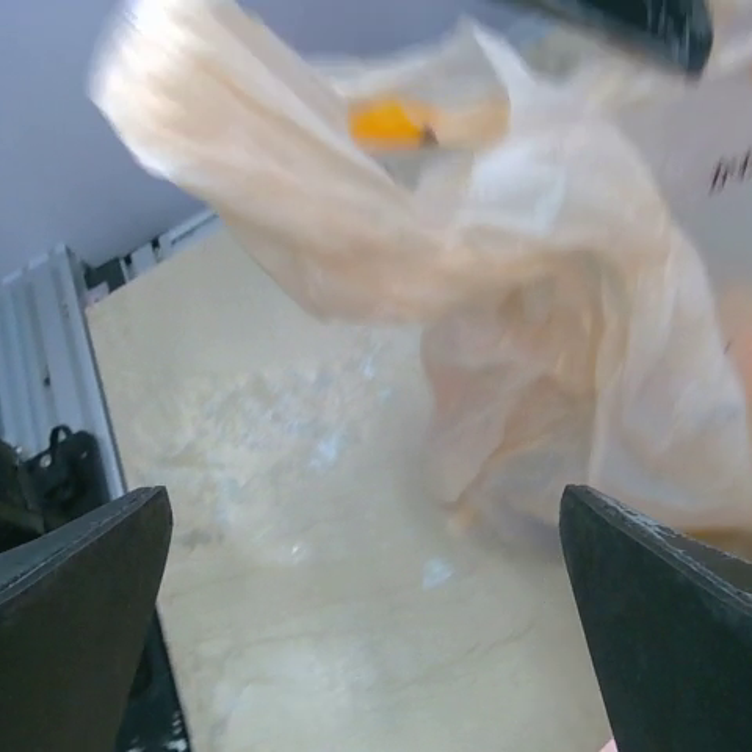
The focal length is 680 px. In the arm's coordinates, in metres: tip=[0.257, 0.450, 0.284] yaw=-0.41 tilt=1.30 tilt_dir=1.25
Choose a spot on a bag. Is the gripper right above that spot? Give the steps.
Bag: pixel (502, 235)
Where the gripper would land: (518, 641)
Error right in the picture ≈ 0.036 m, ignoring height (the point only appears left of the landing spot because of the viewpoint)
Error up in the picture ≈ 0.071 m
Picture right, in the arm's axes = (cos(yaw), sin(yaw)) = (cos(-0.41), sin(-0.41)) = (0.917, -0.399)
Picture up, in the arm's axes = (-sin(yaw), cos(yaw)) = (0.399, 0.917)
Move = error right × picture right + error up × picture up = 0.036 × (0.917, -0.399) + 0.071 × (0.399, 0.917) = (0.061, 0.051) m
Target = tip + move = (0.257, 0.450) + (0.061, 0.051) = (0.318, 0.501) m
Distance to move = √(0.061² + 0.051²) = 0.080 m
Lined up (within 0.02 m)? 0.080 ≥ 0.02, so no
